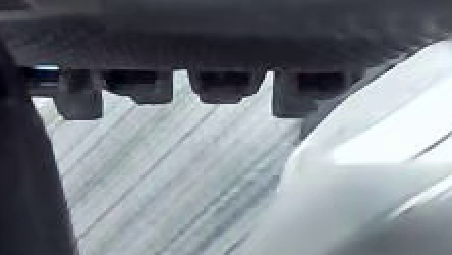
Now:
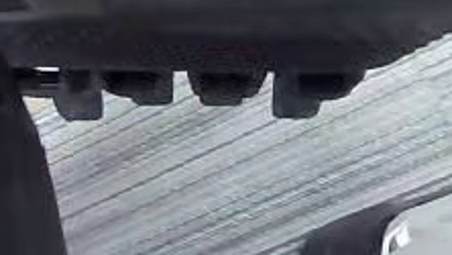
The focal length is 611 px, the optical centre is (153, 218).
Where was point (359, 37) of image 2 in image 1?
on the gripper
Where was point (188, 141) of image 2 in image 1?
[91, 203]
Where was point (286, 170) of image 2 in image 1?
[187, 200]
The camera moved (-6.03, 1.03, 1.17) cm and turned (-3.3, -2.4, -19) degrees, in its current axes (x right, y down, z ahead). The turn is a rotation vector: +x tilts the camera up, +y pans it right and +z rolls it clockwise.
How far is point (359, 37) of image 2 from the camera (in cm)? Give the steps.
Match in image 1: it moves with the camera, so can't triangulate
Depth by eye ≈ 7.2 cm
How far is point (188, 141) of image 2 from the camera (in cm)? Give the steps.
Match in image 1: (91, 203)
Lens distortion: small
Corrected for the turn = (91, 203) rotated by (3.3, 2.4, 19) degrees = (130, 153)
Parallax in x = 130 - 188 = -58 px
Pixels from centre = 130 - 153 = -23 px
Depth = (focal length · move right - pixels from centre · move ahead) / parallax = (611 · (-6.03) - (-23) · 1.17) / (-58) = (-3684.33 - (-26.91)) / (-58) = -3657.42 / (-58) = 63.1 cm
